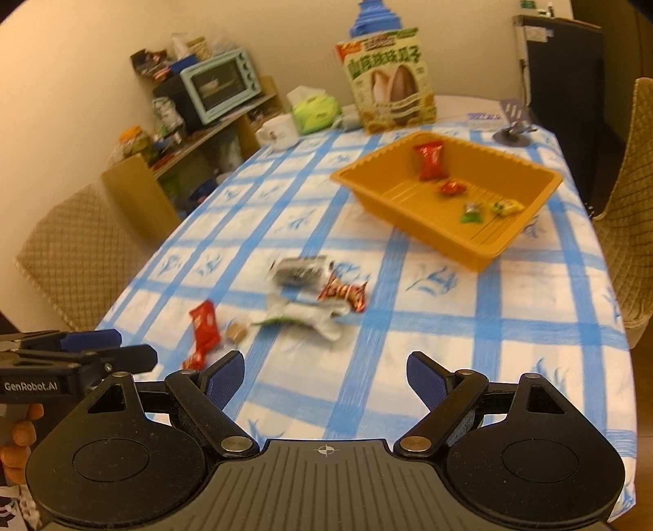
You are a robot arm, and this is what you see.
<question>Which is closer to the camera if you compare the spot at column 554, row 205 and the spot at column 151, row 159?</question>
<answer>spot at column 554, row 205</answer>
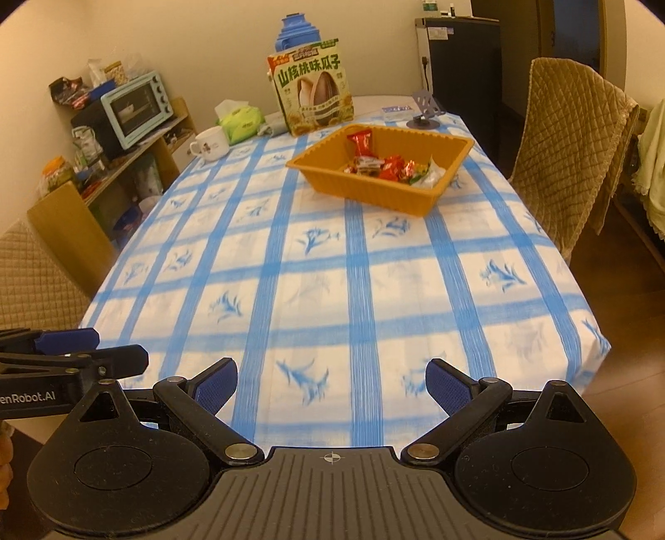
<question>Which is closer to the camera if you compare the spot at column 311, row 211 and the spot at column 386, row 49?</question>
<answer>spot at column 311, row 211</answer>
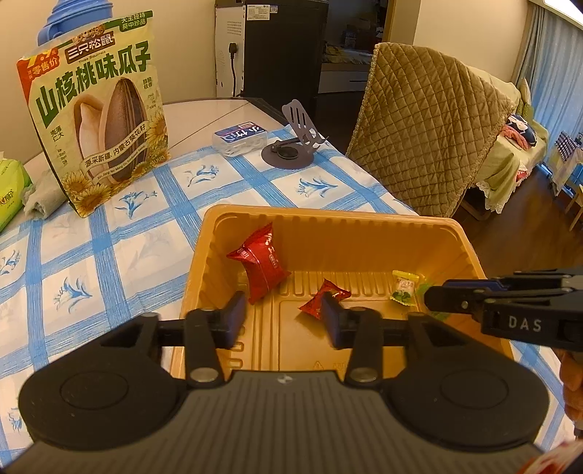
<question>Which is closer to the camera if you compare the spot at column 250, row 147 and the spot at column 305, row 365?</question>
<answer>spot at column 305, row 365</answer>
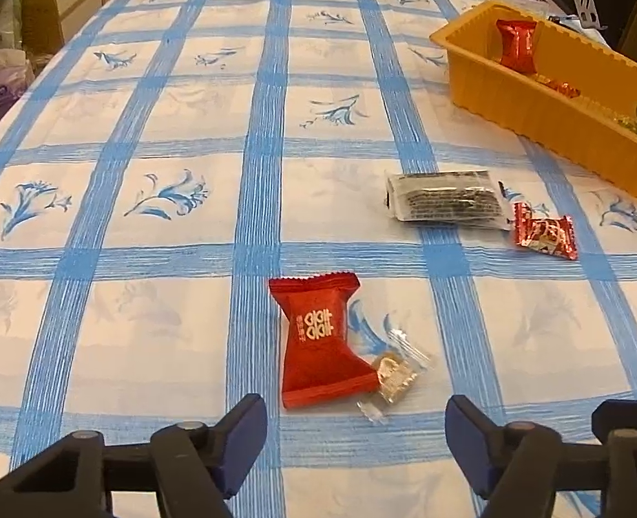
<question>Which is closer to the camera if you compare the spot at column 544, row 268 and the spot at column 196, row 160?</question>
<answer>spot at column 544, row 268</answer>
